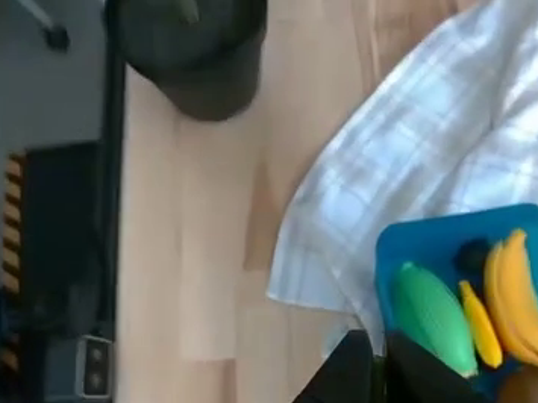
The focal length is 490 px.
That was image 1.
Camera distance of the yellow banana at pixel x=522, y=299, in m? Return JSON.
{"value_m": 0.352}
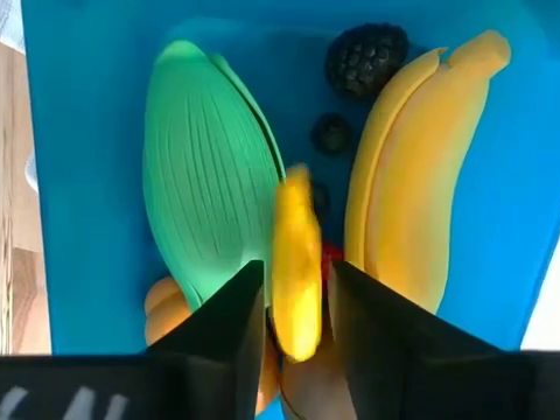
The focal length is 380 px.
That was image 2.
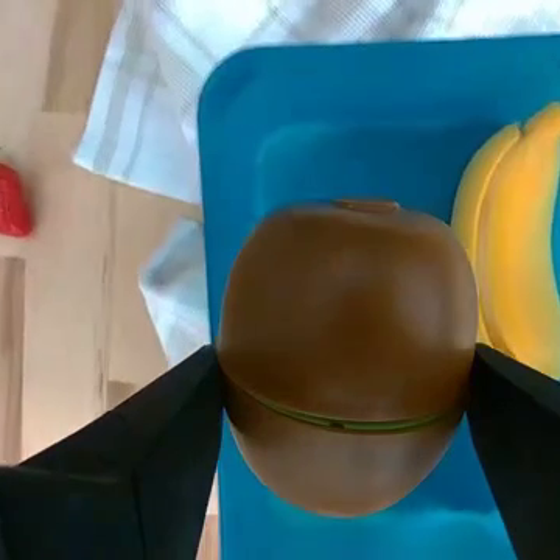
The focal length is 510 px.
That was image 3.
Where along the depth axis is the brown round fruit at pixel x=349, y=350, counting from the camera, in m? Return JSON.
{"value_m": 0.084}
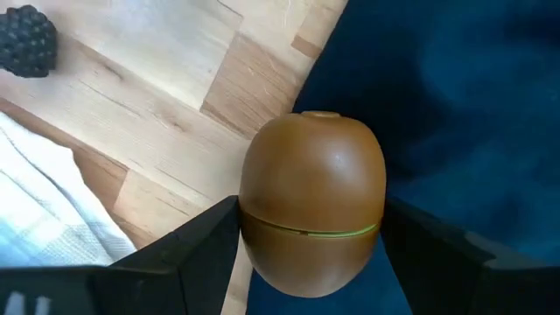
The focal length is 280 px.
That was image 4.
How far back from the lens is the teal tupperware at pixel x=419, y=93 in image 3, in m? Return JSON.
{"value_m": 0.176}
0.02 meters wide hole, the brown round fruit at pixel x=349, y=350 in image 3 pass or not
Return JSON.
{"value": false}
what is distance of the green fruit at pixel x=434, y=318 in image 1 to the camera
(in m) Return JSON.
{"value_m": 0.336}
